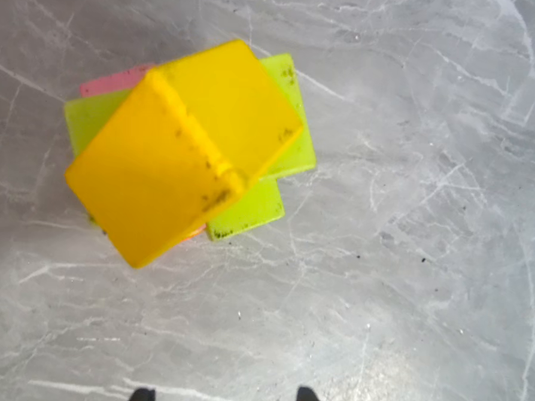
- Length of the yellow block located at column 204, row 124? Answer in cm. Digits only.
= 5.3
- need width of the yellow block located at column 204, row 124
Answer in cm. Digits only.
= 2.8
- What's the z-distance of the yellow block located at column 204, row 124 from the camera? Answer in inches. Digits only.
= 3.0
